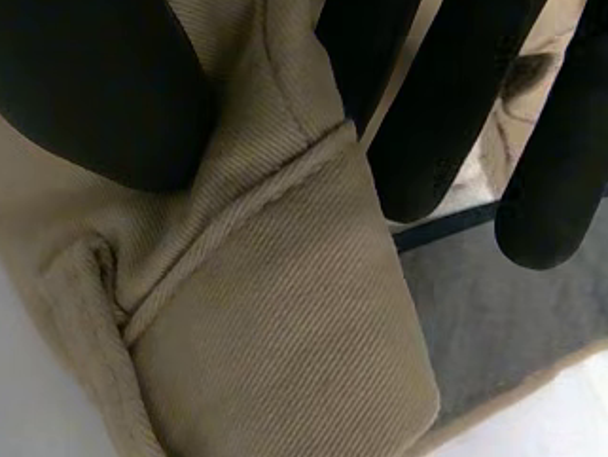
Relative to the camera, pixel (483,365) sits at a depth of 18.5 centimetres.
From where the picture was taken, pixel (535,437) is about 18.4 centimetres away.
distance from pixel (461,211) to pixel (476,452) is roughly 6.2 centimetres
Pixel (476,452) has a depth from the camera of 17.4 centimetres.
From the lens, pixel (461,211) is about 19.9 centimetres away.
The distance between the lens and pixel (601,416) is 19.8 centimetres.
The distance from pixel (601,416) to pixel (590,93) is 11.1 centimetres.
